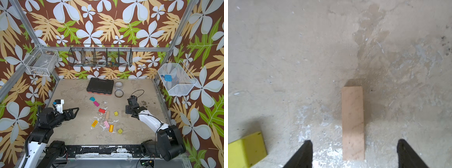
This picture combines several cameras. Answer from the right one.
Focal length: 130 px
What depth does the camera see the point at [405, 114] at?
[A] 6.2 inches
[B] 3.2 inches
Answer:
A
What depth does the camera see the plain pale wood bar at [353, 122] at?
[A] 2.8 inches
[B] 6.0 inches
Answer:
B
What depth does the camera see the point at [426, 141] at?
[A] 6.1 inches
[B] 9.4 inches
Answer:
A
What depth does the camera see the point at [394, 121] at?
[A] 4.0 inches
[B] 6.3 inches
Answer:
B
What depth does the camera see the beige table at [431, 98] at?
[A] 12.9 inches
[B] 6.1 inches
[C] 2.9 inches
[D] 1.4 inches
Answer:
B
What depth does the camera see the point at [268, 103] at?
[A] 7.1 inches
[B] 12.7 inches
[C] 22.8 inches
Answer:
A
